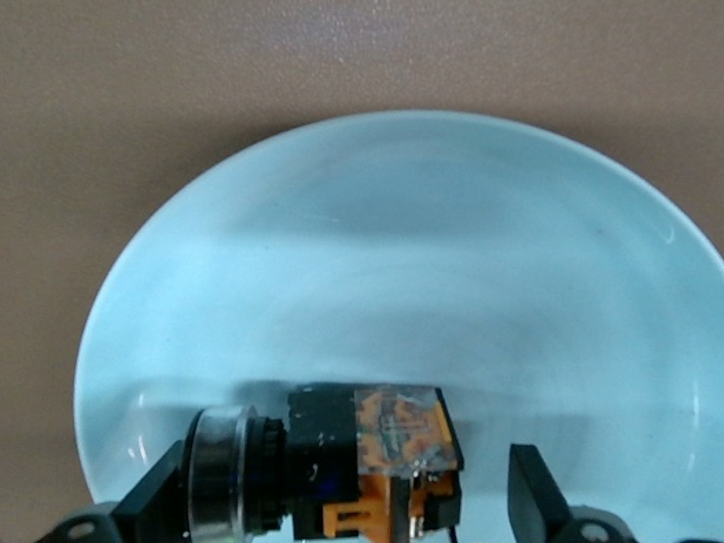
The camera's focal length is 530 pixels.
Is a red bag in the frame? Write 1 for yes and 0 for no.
0
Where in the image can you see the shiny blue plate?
(476, 264)
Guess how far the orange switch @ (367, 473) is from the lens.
about 5.1 inches
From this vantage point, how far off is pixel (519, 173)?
about 5.1 inches
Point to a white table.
not found
